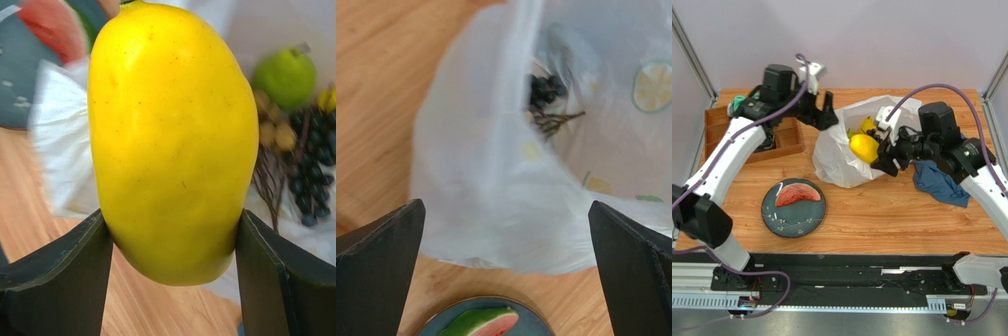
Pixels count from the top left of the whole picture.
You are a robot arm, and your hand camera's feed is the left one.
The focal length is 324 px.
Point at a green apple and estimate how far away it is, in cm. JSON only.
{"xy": [284, 75], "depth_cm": 35.5}
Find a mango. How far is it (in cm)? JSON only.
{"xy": [172, 143], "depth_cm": 9.8}
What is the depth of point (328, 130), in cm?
36.2
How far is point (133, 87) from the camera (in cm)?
9.4
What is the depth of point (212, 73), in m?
0.098
